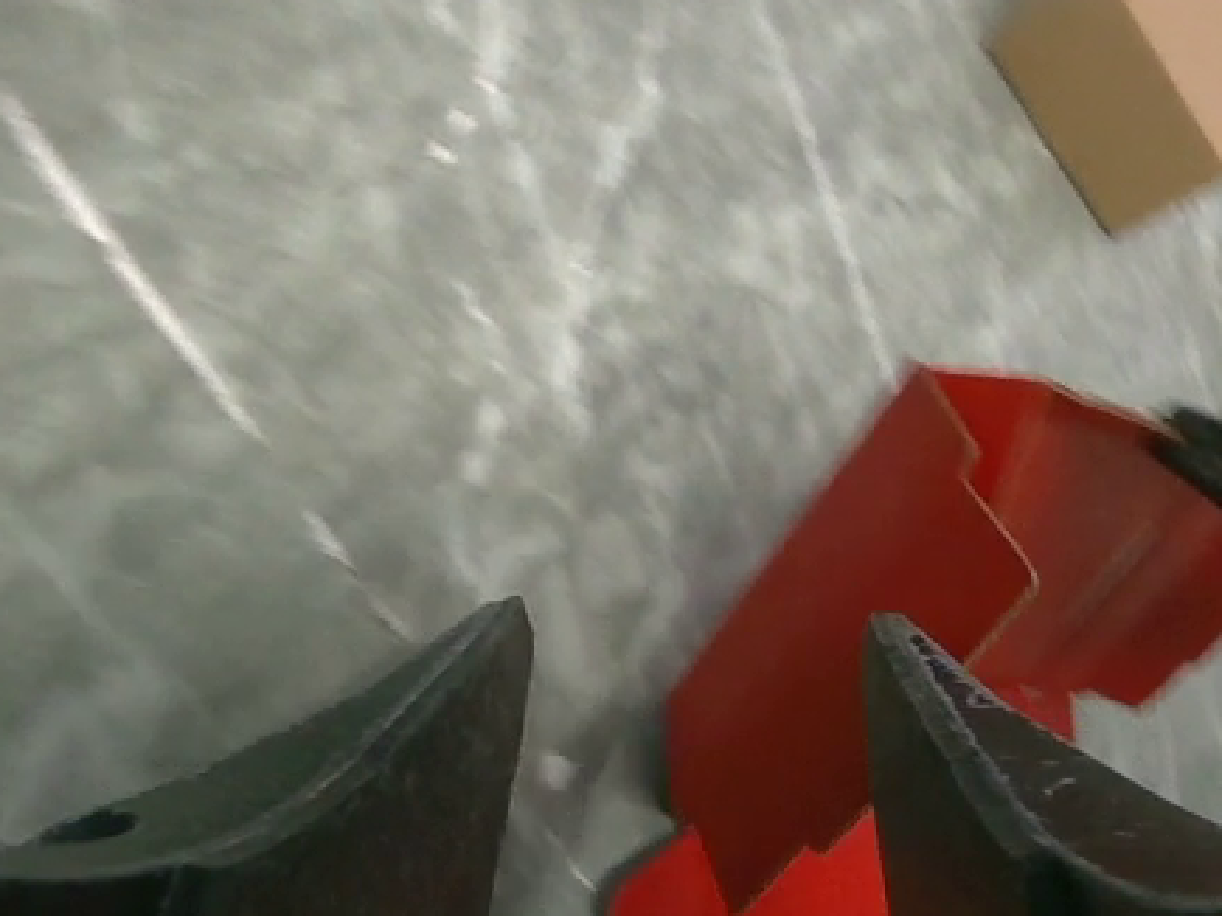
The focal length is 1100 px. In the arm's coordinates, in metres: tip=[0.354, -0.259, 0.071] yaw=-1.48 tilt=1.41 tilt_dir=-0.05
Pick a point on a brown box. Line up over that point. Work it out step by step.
Brown box: pixel (1127, 40)
Spot straight below the gripper: (480, 720)
Offset right in the picture ~ 0.188 m
Offset up in the picture ~ 0.273 m
Picture right, in the arm's axes = (cos(yaw), sin(yaw)) = (cos(-1.48), sin(-1.48)) = (0.091, -0.996)
Picture up, in the arm's axes = (-sin(yaw), cos(yaw)) = (0.996, 0.091)
Move = offset right * picture right + offset up * picture up = 0.188 * (0.091, -0.996) + 0.273 * (0.996, 0.091) = (0.289, -0.162) m
New position = tip + move = (0.354, -0.259) + (0.289, -0.162) = (0.643, -0.421) m
Distance to move = sqrt(0.289**2 + (-0.162)**2) = 0.331 m
Lined up to begin with (within 0.02 m)? 0.331 >= 0.02, so no
